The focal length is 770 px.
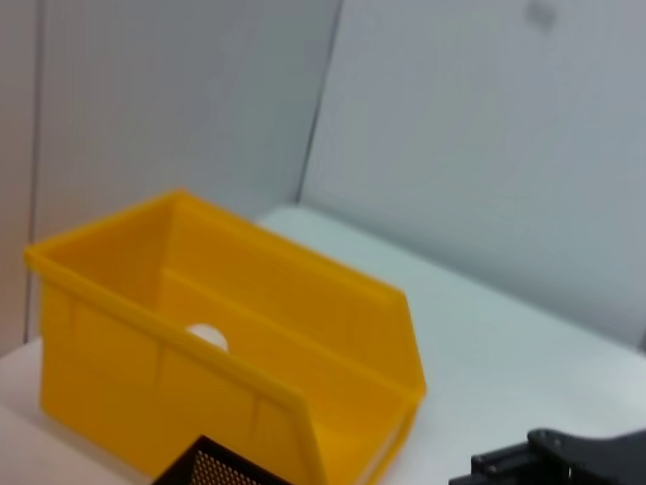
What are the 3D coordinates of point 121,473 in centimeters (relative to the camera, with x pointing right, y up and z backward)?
(-11.5, -13.2, -44.3)

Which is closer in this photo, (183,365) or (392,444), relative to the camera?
(183,365)

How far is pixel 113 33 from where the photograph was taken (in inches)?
20.24

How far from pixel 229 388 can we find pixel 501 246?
1.612ft

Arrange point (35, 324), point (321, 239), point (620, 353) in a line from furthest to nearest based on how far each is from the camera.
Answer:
point (321, 239) → point (620, 353) → point (35, 324)

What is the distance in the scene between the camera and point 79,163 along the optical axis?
533mm

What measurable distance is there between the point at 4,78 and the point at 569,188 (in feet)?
1.764

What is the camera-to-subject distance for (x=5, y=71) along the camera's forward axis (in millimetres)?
448

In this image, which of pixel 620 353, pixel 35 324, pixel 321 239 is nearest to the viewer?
pixel 35 324

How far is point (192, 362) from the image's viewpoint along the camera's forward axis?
0.394 metres

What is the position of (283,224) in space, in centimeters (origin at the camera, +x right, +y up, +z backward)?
(-4.0, 1.8, -78.1)

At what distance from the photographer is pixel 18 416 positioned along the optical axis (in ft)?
1.516

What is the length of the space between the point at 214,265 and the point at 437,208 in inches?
14.57

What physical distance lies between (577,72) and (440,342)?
306 millimetres

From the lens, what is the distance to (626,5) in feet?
2.263

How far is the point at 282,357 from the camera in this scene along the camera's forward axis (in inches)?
20.51

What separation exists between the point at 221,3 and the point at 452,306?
0.313 m

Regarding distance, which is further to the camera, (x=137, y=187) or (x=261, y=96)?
(x=261, y=96)

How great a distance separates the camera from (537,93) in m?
0.750

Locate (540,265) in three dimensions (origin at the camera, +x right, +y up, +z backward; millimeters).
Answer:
(227, -24, -799)

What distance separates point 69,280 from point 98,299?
1.9 cm

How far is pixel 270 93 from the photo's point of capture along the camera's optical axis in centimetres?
74.3

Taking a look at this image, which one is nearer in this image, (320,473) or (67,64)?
(320,473)
